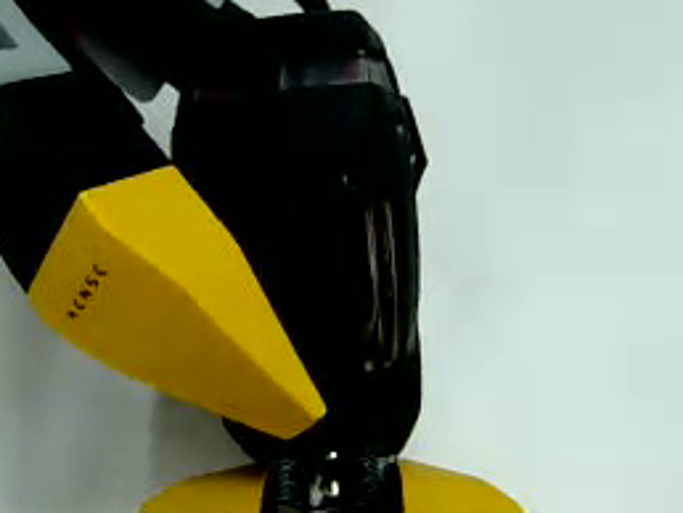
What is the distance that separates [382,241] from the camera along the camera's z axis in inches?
4.12

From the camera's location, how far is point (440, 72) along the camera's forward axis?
0.25 metres

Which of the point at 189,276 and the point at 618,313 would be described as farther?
the point at 618,313

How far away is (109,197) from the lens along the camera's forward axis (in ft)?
0.26

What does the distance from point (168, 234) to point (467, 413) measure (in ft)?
0.33

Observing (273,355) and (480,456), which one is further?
(480,456)

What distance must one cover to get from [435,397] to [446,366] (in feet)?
0.03

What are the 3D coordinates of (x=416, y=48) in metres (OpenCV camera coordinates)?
(0.038, -0.103, 0.264)

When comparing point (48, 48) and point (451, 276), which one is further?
point (451, 276)

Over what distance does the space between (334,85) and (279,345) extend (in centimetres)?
5.3

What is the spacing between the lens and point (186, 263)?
0.09m

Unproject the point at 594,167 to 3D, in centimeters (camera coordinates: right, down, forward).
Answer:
(9.8, -3.2, 20.1)

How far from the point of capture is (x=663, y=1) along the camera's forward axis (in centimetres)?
28.4

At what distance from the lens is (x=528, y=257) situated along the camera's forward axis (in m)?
0.18

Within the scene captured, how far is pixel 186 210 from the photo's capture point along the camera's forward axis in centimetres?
9.0

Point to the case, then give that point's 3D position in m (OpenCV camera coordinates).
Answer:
(321, 189), at (-0.004, -0.012, 0.101)

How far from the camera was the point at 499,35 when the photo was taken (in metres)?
0.27

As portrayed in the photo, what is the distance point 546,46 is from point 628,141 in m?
0.08

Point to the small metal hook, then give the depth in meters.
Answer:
(332, 485), 0.124 meters
